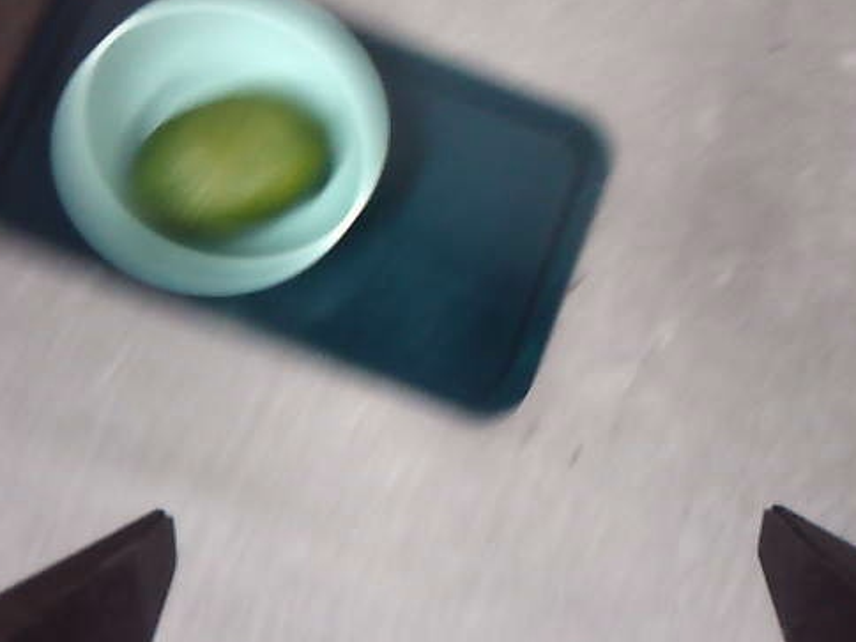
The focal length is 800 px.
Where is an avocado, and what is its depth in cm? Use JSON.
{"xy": [229, 163], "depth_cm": 31.8}
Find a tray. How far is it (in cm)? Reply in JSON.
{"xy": [469, 259], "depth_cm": 37.8}
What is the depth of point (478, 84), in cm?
38.7
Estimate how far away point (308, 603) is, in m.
0.354
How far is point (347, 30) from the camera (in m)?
0.385
